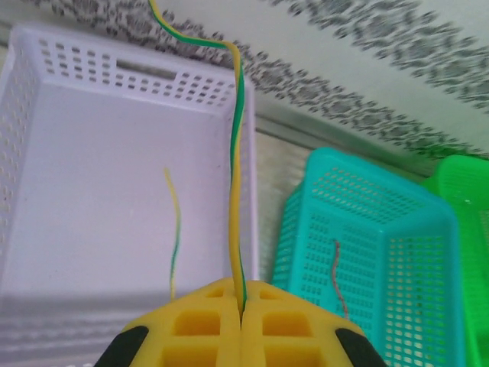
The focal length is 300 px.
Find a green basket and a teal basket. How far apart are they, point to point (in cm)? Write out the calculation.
Green basket: pixel (459, 180), depth: about 55.3 cm
Teal basket: pixel (399, 284), depth: about 45.3 cm
Difference across the image: about 23.1 cm
Depth difference = 55.3 - 45.3 = 10.0 cm
Total distance = sqrt(difference across the image^2 + depth difference^2) = sqrt(23.1^2 + 10.0^2) = 25.2 cm
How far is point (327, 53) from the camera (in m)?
0.360
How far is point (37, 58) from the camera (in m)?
0.322
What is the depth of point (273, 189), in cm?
44.8
